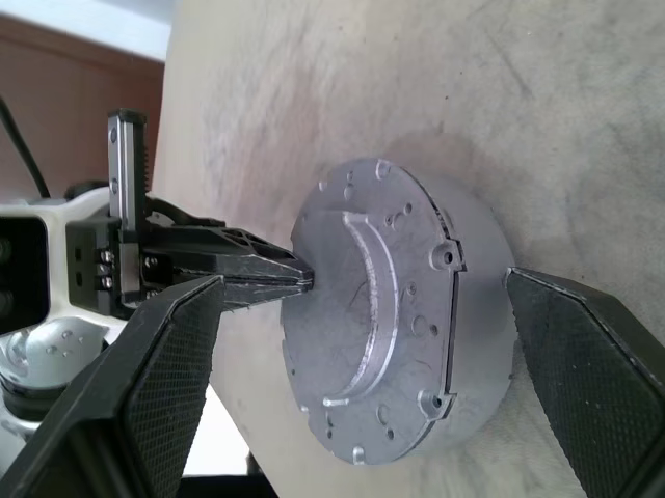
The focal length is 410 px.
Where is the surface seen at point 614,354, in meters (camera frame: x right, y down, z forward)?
(0.045, 0.017, 0.064)

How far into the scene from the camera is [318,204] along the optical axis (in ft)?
0.48

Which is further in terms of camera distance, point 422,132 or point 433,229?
point 422,132

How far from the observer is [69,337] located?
0.869 ft

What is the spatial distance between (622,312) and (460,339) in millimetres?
32

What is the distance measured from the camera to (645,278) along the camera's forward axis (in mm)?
94

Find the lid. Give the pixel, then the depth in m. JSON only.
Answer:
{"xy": [363, 342], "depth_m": 0.117}

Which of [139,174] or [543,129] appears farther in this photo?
[139,174]

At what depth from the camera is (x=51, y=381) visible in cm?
26.8

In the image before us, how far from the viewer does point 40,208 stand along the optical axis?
0.15 metres

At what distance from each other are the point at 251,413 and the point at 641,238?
0.836 ft

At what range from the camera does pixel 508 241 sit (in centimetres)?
12.4

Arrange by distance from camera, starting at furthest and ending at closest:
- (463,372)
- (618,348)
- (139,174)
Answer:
(139,174) → (463,372) → (618,348)

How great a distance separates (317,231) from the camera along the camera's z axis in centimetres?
14.4

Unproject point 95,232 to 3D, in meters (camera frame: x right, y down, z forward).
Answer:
(-0.087, -0.005, 0.151)

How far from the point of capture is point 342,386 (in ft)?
0.41

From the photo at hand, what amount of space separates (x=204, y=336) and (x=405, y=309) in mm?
50

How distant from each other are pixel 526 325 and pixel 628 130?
55 mm
